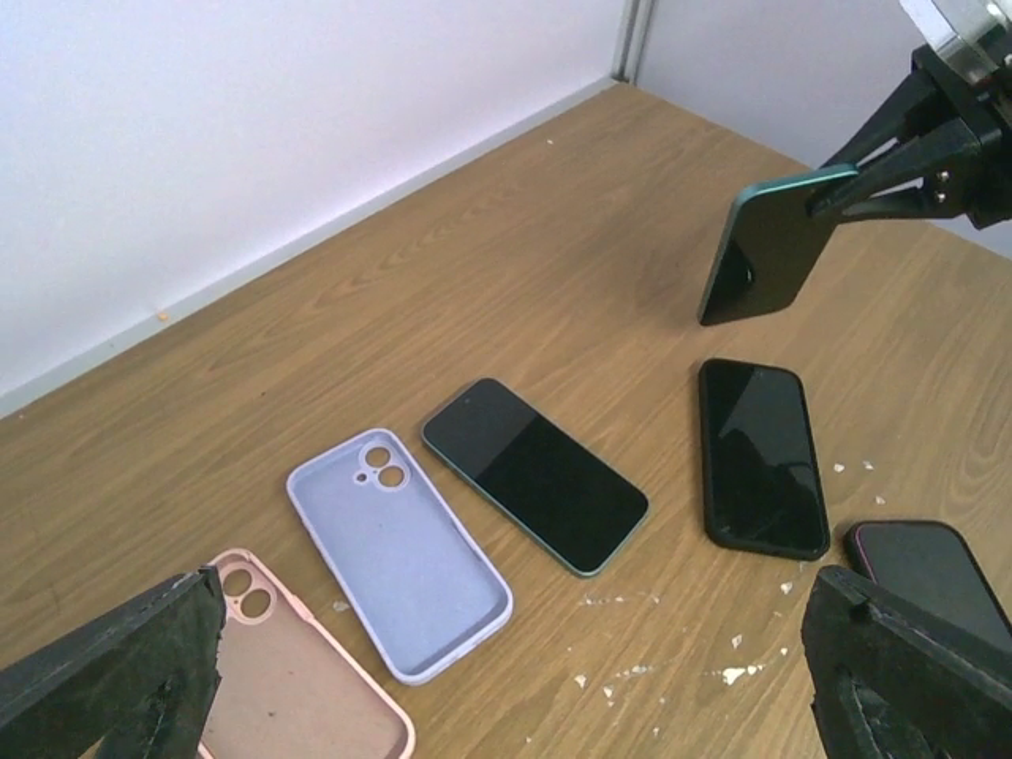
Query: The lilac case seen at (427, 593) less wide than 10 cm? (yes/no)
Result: yes
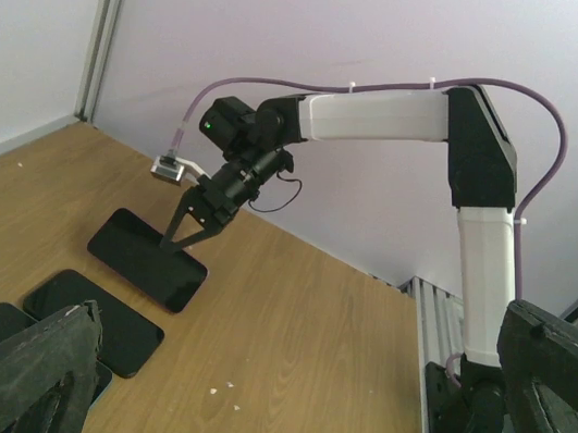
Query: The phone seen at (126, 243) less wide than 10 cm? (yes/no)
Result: yes
